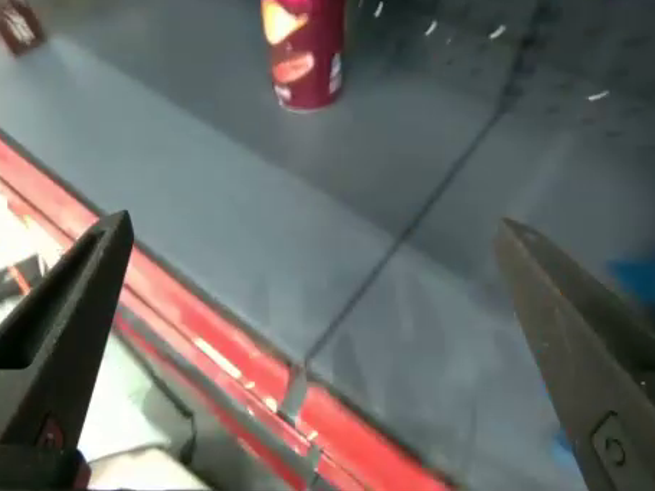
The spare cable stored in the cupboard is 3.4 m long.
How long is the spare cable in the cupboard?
3.4 m
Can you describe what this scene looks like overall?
Two dark gripper fingers reach in from the left and right over a dark grey surface with a seam running across it. A dark red can with fruit pictures stands near the top, and small white bits are scattered to its right. A bright red edge runs diagonally along the lower left, with lighter clutter beyond it.
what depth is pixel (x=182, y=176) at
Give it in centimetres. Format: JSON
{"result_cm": 38.9}
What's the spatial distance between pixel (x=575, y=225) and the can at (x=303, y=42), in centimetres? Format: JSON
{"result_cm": 24.1}
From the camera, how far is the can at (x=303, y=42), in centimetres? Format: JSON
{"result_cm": 34.7}
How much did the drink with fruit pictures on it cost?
I can't tell its price from the photo.
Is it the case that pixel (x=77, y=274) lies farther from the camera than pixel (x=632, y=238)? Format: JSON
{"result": false}
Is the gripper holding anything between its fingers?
No, the space between the fingers is empty.
